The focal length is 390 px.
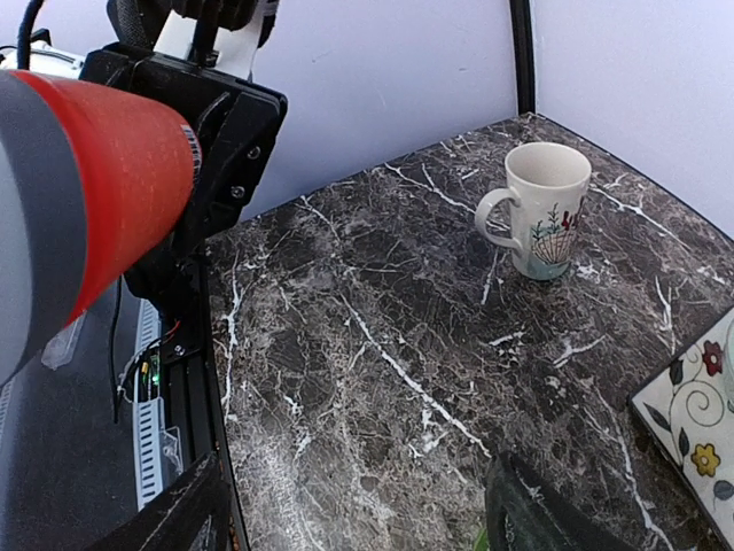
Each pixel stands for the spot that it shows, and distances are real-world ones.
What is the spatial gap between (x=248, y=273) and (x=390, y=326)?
24.3 cm

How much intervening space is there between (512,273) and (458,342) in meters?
0.117

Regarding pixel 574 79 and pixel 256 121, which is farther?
pixel 574 79

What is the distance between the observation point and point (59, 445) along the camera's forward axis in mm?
411

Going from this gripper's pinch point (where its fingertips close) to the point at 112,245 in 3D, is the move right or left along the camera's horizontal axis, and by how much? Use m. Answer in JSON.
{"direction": "left", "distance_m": 0.044}

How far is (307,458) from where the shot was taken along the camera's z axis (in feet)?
1.159

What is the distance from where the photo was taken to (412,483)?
314mm

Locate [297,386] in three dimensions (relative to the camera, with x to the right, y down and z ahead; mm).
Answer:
(-64, 120, 415)

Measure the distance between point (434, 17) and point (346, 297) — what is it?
532 millimetres

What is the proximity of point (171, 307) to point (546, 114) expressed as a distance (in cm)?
80.4

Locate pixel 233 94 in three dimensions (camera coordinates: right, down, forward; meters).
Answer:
(-0.054, -0.080, 0.154)

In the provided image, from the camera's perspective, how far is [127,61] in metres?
0.135

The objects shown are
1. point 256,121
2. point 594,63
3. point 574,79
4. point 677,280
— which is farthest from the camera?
point 574,79

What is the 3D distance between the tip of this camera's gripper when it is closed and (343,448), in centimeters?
28.4

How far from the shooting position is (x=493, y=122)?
0.781 m

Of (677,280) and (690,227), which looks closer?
(677,280)

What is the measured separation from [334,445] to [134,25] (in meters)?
0.383

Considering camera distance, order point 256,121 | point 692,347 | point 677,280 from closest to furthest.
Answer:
point 256,121 < point 692,347 < point 677,280

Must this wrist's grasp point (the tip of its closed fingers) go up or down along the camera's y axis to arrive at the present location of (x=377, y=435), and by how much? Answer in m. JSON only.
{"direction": "down", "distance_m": 0.100}

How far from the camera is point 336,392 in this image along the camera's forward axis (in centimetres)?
39.9

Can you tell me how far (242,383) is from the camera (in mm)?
433

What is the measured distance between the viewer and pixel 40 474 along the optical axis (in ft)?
1.250

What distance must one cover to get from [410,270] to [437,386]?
0.167 metres

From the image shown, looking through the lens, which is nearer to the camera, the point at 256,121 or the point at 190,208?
the point at 190,208

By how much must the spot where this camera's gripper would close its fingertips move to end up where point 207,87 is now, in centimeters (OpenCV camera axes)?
(-6.7, -13.5, 5.8)

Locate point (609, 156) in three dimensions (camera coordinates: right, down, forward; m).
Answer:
(0.441, -0.208, 0.566)

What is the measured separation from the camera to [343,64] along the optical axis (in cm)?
60.8
